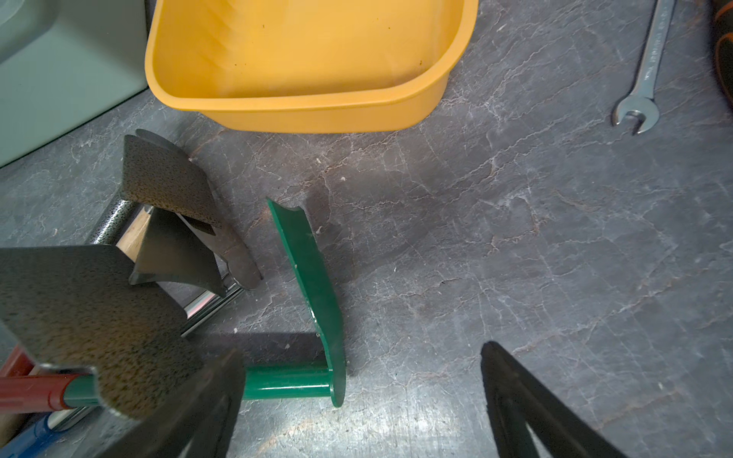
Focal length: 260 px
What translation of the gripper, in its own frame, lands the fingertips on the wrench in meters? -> 0.19 metres to the right, 0.08 metres up and 0.13 metres forward
